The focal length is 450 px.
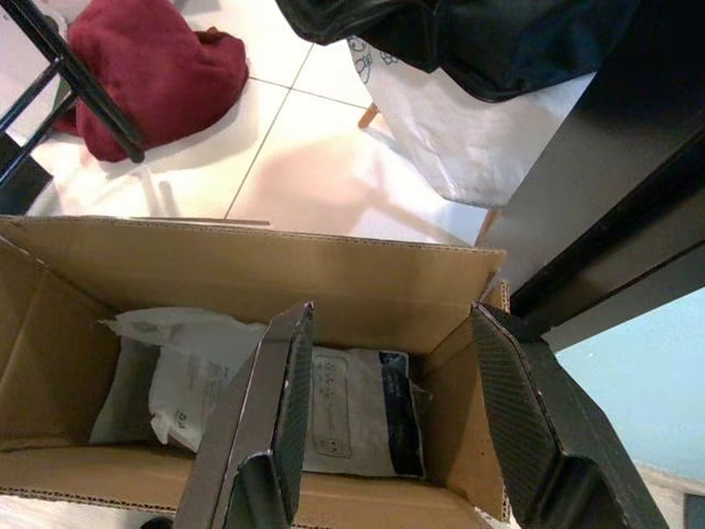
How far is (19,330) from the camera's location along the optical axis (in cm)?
39.3

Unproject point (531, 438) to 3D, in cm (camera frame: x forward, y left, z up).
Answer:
(7.6, -3.0, -3.1)

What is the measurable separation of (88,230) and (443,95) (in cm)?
39.1

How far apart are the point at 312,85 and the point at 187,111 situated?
264 millimetres

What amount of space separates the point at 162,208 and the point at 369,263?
59.7 centimetres

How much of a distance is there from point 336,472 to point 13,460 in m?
0.321

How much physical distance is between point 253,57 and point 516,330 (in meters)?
1.023

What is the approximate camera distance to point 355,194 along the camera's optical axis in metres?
0.846

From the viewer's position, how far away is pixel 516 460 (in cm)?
8.3

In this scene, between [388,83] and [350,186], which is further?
[350,186]

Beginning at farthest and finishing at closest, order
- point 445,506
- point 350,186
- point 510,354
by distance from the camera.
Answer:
point 350,186
point 445,506
point 510,354

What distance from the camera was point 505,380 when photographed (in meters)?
0.089

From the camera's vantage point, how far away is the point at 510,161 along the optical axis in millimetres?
513

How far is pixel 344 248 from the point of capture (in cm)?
34.8

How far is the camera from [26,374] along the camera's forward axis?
1.339 ft

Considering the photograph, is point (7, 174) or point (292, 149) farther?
point (292, 149)

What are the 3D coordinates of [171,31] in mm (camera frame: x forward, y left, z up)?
(787, 327, 406)

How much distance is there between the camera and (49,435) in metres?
0.452

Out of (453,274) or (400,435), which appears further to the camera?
(400,435)

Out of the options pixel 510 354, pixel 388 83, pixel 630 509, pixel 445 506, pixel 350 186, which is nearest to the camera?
pixel 630 509

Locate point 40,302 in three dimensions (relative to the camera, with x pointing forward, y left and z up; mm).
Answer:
(416, 296, -40)

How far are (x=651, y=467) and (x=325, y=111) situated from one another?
2.630ft

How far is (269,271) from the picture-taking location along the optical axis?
0.398 meters
